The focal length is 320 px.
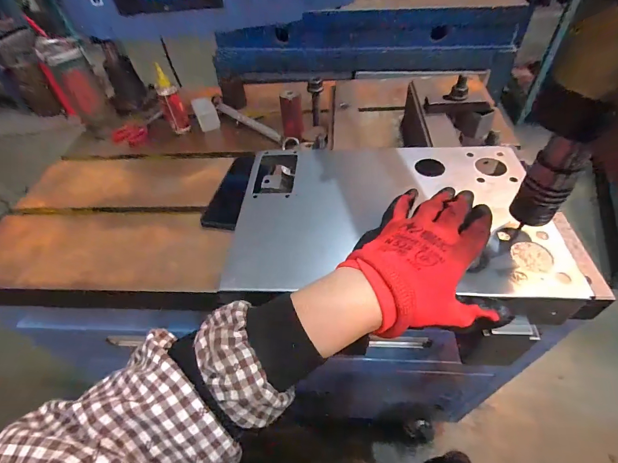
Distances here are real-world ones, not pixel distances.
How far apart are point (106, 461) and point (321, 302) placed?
143 millimetres

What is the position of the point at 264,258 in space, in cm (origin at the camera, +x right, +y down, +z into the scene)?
(-4.3, 2.5, 30.9)

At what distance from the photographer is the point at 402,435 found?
3.103 ft

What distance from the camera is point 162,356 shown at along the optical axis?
8.25 inches

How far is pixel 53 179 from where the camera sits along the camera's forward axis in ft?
2.106

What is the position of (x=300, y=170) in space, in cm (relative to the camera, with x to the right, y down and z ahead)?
(-1.0, -7.3, 38.5)

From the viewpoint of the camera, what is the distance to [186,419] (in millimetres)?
189

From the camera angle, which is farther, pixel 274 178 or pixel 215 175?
pixel 215 175

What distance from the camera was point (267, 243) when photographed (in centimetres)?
31.9

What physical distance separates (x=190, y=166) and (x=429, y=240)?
554 millimetres

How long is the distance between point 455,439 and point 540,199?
95.7 cm

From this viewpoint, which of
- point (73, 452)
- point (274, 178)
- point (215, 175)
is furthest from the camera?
point (215, 175)

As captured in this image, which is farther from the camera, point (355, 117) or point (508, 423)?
point (508, 423)

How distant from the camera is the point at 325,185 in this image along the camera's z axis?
364 mm

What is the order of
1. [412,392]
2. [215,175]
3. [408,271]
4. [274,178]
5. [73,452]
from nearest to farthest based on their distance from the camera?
[73,452], [408,271], [274,178], [215,175], [412,392]

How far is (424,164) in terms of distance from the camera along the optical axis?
37.0 cm

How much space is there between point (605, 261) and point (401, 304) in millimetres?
1466

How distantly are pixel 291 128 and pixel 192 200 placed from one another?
0.236 m

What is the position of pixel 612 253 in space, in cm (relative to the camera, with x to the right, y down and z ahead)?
(113.2, 8.1, 120.8)

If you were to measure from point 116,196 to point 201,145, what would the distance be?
20.6cm

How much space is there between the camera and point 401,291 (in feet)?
0.712

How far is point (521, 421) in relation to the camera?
93.6 cm

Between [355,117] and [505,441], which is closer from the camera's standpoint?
[355,117]
